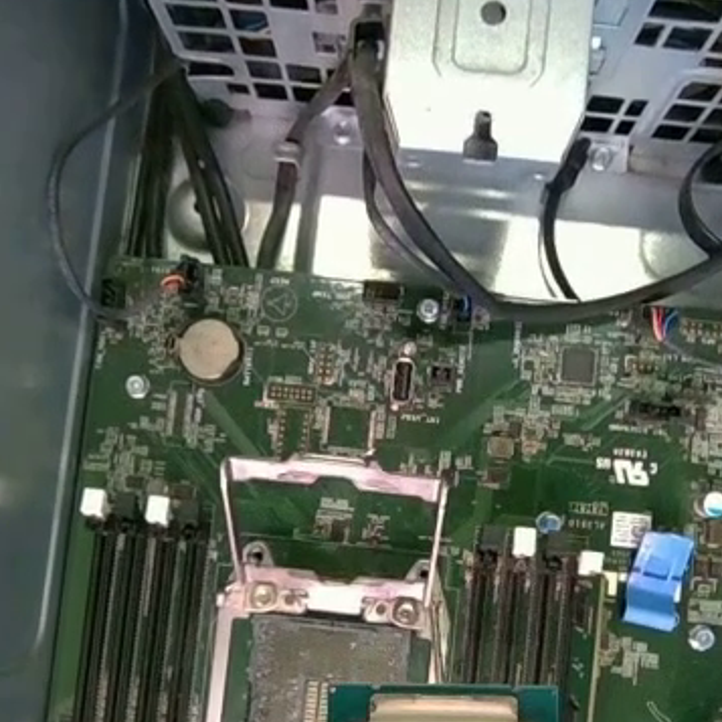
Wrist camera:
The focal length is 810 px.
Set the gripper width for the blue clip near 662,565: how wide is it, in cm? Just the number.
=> 1.8
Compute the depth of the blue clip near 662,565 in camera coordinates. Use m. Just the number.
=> 0.259
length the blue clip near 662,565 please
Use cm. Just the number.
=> 3.1
